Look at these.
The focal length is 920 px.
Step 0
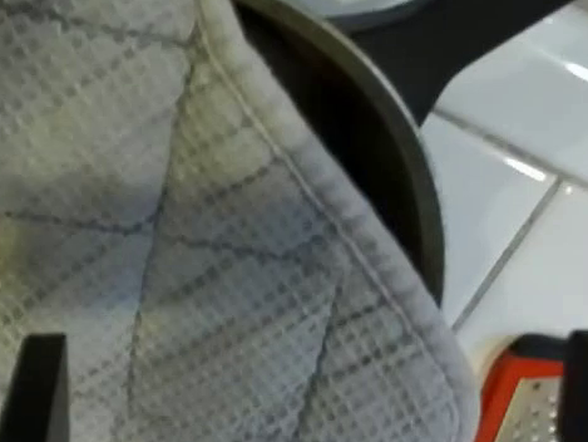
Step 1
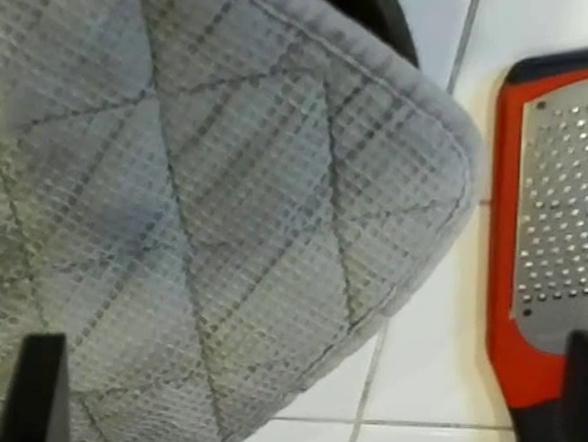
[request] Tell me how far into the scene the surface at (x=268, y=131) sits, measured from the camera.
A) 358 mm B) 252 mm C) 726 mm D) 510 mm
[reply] B
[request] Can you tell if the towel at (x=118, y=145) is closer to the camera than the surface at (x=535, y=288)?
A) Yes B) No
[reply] A
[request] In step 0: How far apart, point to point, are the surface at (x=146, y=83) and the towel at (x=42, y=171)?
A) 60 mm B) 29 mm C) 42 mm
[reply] B
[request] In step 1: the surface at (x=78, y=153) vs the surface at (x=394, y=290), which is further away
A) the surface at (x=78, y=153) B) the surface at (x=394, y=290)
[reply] B
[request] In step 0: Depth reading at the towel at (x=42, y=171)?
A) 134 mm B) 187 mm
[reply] B
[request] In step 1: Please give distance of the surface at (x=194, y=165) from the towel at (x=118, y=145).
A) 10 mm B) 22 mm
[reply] B
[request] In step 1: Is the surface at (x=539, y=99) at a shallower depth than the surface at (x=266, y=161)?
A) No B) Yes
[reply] A
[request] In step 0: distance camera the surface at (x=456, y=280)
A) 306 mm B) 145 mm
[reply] A
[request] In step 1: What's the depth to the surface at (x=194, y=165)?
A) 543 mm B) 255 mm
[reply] B
